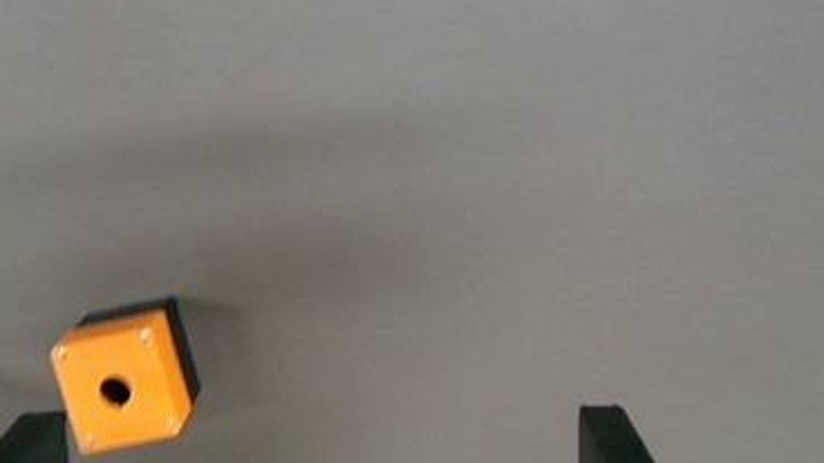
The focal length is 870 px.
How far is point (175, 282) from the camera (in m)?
0.638
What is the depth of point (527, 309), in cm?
62.9
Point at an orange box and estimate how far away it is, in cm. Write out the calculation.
Position in the image: (124, 372)
Endpoints: (62, 390), (192, 363)
Apparent size = √((192 - 62)² + (390 - 363)²) = 133 px
True size ≈ 8.8 cm
Depth = focal length · true size / apparent size = 870 · 8.8 / 133 = 57.6 cm
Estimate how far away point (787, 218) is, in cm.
61.1
